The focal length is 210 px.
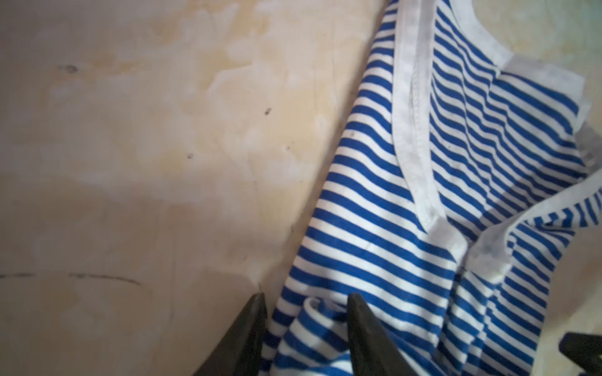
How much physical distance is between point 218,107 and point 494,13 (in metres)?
0.22

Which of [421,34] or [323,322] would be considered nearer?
[323,322]

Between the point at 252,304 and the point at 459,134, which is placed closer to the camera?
the point at 252,304

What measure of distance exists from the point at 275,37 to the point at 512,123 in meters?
0.18

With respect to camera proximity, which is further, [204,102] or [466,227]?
[466,227]

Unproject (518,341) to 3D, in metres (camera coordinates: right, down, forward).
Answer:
(0.129, 0.086, 0.125)

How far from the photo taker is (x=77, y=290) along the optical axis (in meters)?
0.07

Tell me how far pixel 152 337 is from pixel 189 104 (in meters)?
0.09

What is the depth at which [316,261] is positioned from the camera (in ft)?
0.31

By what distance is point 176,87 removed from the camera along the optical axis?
0.291 feet

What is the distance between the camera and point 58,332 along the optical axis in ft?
0.24

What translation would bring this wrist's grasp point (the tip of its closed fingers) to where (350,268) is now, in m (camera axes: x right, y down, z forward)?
(0.022, -0.015, 0.001)

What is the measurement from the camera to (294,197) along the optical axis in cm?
10.3

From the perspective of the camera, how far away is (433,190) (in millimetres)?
116

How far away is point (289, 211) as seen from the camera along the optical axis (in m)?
0.10

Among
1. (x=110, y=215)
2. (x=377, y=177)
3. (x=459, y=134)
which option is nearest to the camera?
(x=110, y=215)

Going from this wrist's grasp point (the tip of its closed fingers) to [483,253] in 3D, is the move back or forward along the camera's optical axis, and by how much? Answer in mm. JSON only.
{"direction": "forward", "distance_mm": 21}

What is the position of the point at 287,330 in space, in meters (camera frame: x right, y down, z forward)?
(-0.006, 0.055, 0.086)

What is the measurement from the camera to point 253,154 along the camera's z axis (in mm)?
98

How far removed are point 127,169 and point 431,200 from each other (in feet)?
0.47

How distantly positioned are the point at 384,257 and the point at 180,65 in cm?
12.3

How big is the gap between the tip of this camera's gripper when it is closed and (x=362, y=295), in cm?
2.8

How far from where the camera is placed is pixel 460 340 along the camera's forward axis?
0.11 metres

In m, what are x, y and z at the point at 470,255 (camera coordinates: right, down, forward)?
(0.094, 0.036, 0.117)

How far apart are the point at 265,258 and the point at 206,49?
92mm

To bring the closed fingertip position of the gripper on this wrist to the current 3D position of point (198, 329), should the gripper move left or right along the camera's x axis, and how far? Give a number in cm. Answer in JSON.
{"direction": "left", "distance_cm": 4.3}

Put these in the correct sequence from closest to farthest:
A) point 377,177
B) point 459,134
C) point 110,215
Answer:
1. point 110,215
2. point 377,177
3. point 459,134
